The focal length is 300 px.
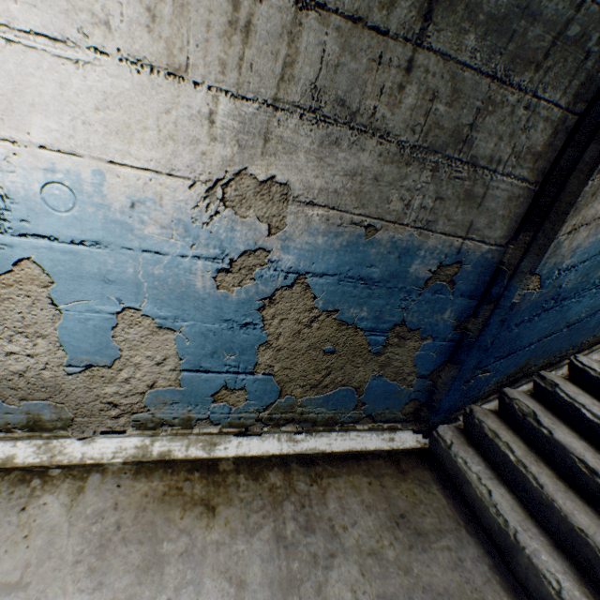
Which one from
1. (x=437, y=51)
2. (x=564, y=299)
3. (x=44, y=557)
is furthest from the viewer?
(x=564, y=299)

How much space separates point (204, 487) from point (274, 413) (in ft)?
1.80

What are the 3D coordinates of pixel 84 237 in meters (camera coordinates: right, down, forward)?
(-0.88, -0.26, 1.23)

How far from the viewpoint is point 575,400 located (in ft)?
6.91

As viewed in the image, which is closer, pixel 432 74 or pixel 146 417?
pixel 432 74

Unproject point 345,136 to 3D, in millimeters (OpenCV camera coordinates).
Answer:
(194, -698, 1279)

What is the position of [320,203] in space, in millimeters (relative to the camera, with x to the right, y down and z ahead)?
(93, -444, 1386)

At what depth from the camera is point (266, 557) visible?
1479mm

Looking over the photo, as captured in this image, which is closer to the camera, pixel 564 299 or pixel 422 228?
pixel 422 228

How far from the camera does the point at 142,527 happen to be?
147 centimetres

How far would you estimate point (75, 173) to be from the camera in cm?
113

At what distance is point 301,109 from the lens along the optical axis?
1198 millimetres

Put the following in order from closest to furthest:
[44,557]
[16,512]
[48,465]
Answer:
[44,557], [16,512], [48,465]

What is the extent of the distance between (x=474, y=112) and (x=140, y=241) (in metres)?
1.59

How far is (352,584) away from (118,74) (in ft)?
7.78

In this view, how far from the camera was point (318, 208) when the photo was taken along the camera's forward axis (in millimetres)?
1394

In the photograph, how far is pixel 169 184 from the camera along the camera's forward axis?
121 cm

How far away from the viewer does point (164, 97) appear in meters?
1.08

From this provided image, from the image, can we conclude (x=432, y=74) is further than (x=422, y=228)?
No

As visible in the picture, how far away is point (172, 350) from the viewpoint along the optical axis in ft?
5.11

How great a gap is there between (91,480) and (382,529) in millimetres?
1638

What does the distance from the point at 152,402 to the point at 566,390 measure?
111 inches

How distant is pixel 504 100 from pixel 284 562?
7.90 feet
